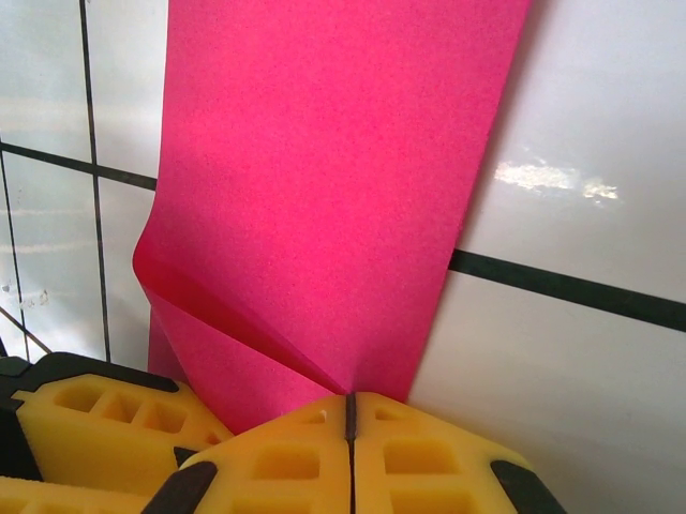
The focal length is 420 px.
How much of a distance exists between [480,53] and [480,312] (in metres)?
0.043

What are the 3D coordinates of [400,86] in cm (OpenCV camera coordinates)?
(1.0, -3.1, 7.5)

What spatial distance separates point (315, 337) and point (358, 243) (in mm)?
26

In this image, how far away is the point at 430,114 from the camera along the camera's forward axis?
7.3 centimetres

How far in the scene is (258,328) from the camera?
11.0 cm

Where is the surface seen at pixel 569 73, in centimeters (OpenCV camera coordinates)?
(3.3, -2.7, 6.0)

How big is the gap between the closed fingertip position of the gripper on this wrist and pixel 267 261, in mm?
41

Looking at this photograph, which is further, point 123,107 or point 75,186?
point 75,186

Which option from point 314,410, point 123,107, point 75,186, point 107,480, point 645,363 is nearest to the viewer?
point 645,363

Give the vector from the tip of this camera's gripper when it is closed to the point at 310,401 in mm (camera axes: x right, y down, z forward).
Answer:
(-10, 0, 10)

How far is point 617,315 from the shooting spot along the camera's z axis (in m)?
0.062

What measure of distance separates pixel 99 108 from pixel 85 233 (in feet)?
0.168

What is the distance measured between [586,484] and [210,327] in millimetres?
95

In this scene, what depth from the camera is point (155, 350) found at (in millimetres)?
147

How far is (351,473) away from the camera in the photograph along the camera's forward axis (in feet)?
0.206

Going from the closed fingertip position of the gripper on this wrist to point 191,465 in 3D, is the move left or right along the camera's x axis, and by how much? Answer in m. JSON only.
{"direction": "left", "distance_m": 0.025}

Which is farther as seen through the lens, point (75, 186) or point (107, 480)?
point (75, 186)

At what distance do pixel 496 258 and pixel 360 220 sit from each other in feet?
0.091

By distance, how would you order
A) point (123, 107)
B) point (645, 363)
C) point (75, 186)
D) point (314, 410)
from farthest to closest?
1. point (75, 186)
2. point (123, 107)
3. point (314, 410)
4. point (645, 363)

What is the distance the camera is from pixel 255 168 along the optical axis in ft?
0.331

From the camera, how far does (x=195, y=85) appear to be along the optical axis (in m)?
0.109

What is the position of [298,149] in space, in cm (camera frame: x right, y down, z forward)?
(-1.0, -2.4, 9.2)

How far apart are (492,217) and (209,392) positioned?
0.315 ft

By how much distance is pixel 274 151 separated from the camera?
0.096 meters

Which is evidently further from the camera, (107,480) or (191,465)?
(107,480)

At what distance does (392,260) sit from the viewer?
0.083 metres

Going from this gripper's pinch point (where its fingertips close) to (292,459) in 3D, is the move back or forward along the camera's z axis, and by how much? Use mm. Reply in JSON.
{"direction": "back", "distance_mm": 21}
